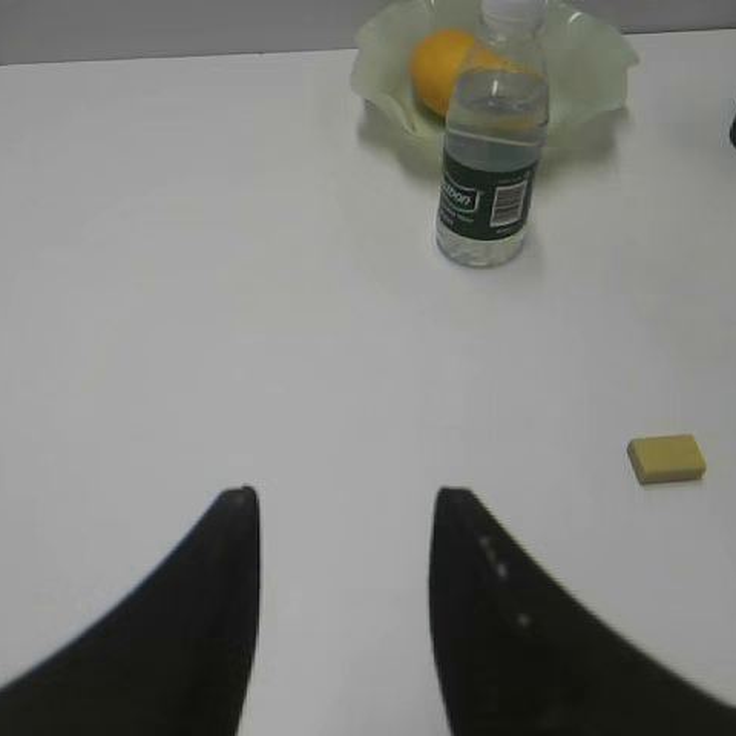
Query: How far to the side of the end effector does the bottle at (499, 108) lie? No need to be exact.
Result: 0.09 m right
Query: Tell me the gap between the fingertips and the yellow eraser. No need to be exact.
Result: 0.31 m
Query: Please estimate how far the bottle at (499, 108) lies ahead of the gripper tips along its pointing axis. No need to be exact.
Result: 0.34 m
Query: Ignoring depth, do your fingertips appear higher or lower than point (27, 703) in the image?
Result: higher
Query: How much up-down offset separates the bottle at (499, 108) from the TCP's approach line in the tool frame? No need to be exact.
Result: 0.05 m up
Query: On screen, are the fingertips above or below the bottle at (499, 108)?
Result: below
